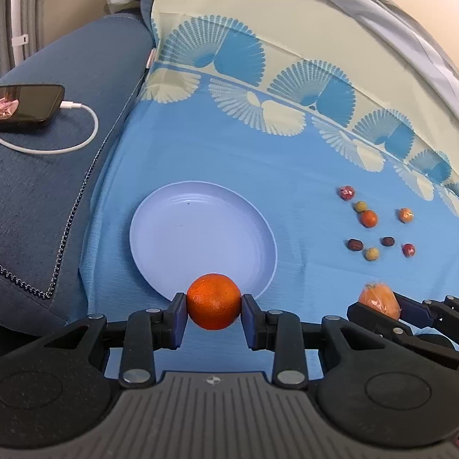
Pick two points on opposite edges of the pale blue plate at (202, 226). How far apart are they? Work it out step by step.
Actual size ≈ 19.9 cm
Edges: (129, 241), (274, 237)
Apparent size = √((274 - 129)² + (241 - 237)²) = 145 px
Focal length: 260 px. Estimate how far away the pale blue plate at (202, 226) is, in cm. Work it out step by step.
Distance from the camera = focal length × actual size / apparent size = 260 × 19.9 / 145 = 35.7 cm
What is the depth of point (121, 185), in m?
0.36
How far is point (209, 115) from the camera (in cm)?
54.2
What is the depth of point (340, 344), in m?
0.07
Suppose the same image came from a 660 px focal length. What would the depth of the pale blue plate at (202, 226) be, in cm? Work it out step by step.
Distance from the camera = focal length × actual size / apparent size = 660 × 19.9 / 145 = 90.6 cm
